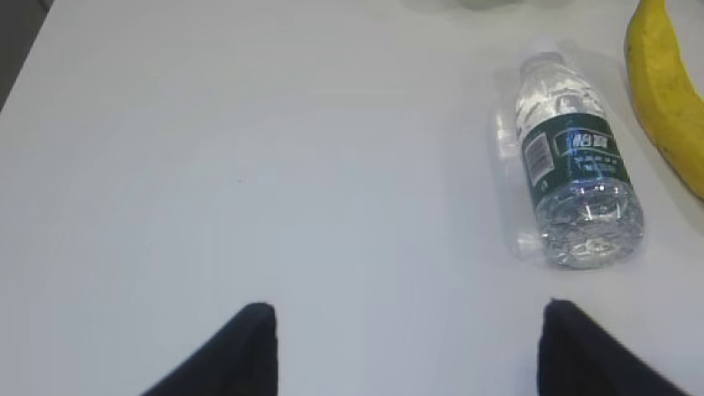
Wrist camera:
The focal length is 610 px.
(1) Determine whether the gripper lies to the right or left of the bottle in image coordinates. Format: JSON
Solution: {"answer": "left"}
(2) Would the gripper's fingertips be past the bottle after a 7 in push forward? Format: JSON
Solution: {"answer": false}
